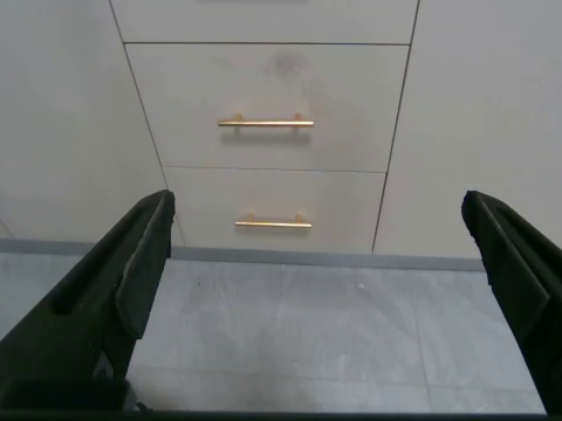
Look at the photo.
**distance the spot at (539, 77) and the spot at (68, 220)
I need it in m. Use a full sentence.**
The Euclidean distance from the spot at (539, 77) to the spot at (68, 220) measures 0.976 meters.

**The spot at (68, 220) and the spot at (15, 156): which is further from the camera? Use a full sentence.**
Of the spot at (68, 220) and the spot at (15, 156), the one sitting further away is the spot at (68, 220).

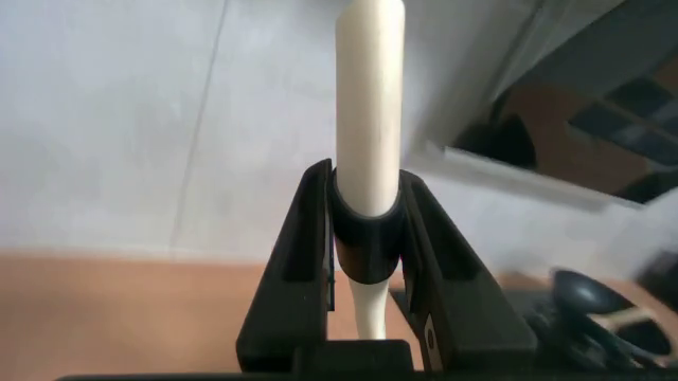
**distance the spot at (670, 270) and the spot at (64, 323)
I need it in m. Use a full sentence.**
The Euclidean distance from the spot at (670, 270) to the spot at (64, 323) measures 1.954 meters.

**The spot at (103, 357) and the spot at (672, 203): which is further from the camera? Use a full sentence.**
Of the spot at (103, 357) and the spot at (672, 203), the one sitting further away is the spot at (672, 203).

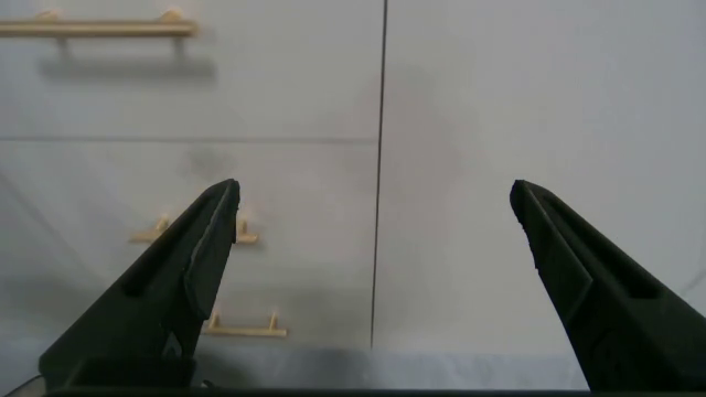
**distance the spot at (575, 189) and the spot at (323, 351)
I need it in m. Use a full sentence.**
The Euclidean distance from the spot at (575, 189) to the spot at (323, 351) measures 0.569 meters.

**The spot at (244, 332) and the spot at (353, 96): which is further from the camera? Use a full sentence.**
Of the spot at (244, 332) and the spot at (353, 96), the one sitting further away is the spot at (244, 332).

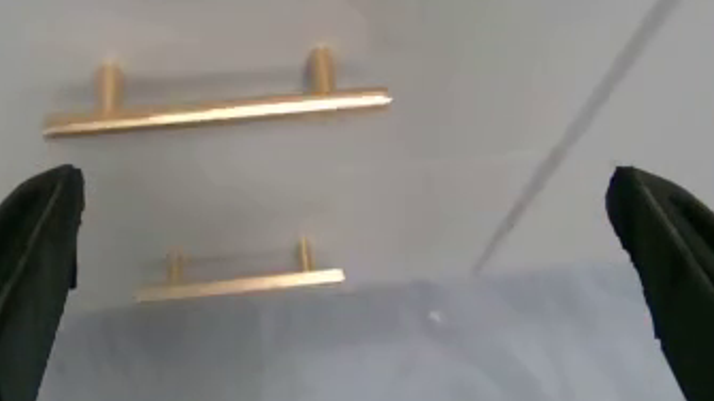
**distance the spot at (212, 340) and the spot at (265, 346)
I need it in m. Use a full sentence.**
The Euclidean distance from the spot at (212, 340) to the spot at (265, 346) measures 0.055 meters.

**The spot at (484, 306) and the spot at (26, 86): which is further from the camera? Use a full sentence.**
Of the spot at (484, 306) and the spot at (26, 86), the one sitting further away is the spot at (484, 306).

